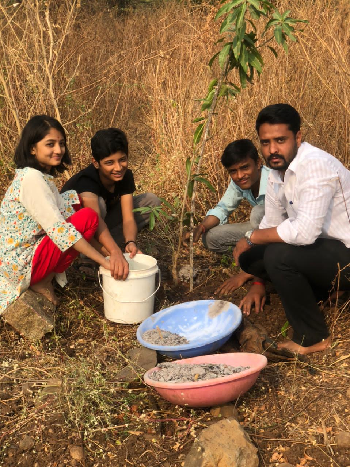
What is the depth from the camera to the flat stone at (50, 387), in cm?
233.2
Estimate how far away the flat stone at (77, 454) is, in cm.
199.0
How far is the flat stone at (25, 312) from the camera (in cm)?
275.2
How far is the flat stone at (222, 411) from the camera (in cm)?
214.3
